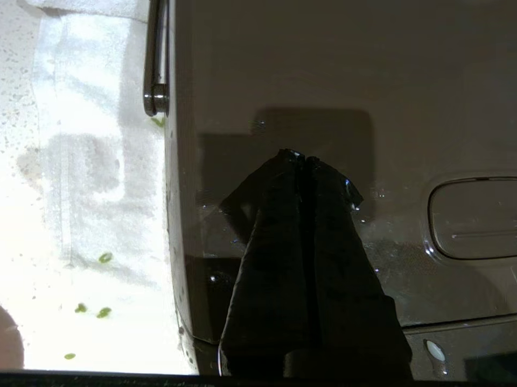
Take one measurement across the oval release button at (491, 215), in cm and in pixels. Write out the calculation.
Physical span ≈ 4.4 cm
Opposite edges: (489, 177), (494, 258)
Span in the image = sqrt((494 - 489)^2 + (258 - 177)^2) = 81 px
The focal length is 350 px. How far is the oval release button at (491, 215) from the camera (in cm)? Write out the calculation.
Distance = focal length * physical span / span in the image = 350 * 4.4 / 81 = 19.0 cm
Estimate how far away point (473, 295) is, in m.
0.179
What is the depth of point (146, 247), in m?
0.305
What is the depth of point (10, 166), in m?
0.296
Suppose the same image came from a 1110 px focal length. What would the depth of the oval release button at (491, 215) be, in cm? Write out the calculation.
Distance = focal length * physical span / span in the image = 1110 * 4.4 / 81 = 60.3 cm
